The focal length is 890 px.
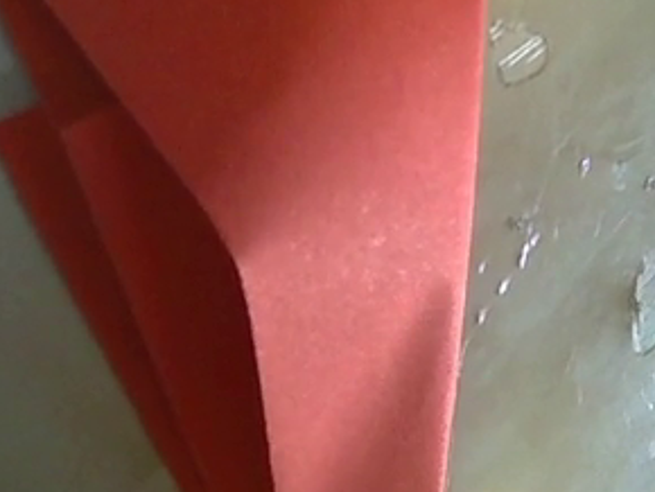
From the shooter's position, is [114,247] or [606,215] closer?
[114,247]

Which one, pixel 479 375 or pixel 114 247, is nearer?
pixel 114 247

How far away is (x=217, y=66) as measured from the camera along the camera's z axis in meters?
0.068

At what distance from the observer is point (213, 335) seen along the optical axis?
73 mm

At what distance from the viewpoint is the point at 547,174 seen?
93 millimetres

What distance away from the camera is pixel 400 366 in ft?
0.276

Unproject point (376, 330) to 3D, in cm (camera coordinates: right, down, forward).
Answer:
(0.5, 0.8, 8.1)

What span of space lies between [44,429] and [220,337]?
15 millimetres

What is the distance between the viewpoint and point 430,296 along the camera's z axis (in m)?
0.084

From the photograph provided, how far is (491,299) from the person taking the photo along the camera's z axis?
0.093 meters

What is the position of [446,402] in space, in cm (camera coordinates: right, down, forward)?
(1.2, 1.6, 8.9)

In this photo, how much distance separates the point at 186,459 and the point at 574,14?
0.188 feet

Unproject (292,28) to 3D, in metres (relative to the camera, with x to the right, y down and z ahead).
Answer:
(-0.003, -0.017, 0.070)

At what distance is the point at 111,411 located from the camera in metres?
0.072

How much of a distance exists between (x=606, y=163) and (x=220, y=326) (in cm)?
4.9

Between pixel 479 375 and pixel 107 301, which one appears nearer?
pixel 107 301

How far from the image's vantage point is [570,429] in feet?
0.346

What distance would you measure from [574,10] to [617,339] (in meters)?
0.041

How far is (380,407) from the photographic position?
0.275 ft
